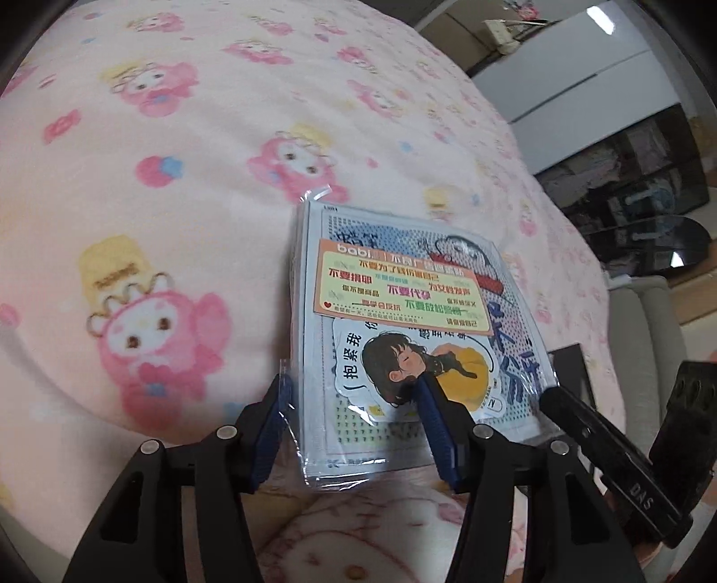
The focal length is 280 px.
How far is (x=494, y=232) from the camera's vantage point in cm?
47.6

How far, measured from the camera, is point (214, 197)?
0.18m

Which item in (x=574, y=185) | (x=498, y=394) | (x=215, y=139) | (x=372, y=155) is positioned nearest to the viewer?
(x=498, y=394)

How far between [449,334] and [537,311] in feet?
1.68

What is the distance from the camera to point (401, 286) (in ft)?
0.56

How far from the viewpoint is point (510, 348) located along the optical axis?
17.0 centimetres

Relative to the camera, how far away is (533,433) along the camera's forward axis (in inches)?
5.50

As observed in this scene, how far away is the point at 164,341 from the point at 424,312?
0.16 metres

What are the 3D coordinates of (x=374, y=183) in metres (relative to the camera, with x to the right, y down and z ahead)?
(0.023, -0.139, 0.295)

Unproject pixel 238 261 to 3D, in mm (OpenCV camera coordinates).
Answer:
(-81, -31, 181)

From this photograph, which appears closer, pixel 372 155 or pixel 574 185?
pixel 372 155

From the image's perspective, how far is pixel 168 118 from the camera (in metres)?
0.16

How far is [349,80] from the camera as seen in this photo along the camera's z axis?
33.7 centimetres

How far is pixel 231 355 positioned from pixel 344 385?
8.4cm

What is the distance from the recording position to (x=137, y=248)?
13.6 cm

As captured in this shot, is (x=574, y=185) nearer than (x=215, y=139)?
No

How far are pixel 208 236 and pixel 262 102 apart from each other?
174 mm

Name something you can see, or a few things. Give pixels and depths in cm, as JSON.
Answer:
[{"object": "plastic-wrapped cartoon packet", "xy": [416, 323], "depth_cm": 15.9}, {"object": "pink patterned bed", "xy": [148, 189], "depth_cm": 14.4}]
